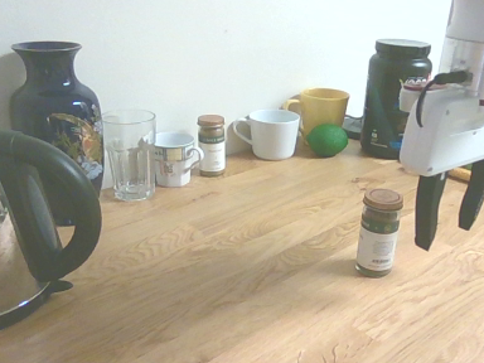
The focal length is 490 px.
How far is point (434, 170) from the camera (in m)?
0.51
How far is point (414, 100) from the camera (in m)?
0.48
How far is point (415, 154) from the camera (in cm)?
48.1
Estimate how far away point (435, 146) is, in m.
0.48
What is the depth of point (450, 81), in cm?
48.0
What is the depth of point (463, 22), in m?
0.48
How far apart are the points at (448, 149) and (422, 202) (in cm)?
7.1
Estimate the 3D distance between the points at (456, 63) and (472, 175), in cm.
15.9
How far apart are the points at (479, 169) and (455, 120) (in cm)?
12.0
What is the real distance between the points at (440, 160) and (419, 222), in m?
0.09
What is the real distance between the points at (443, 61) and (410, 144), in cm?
10.0
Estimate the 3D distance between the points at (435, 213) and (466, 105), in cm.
12.1
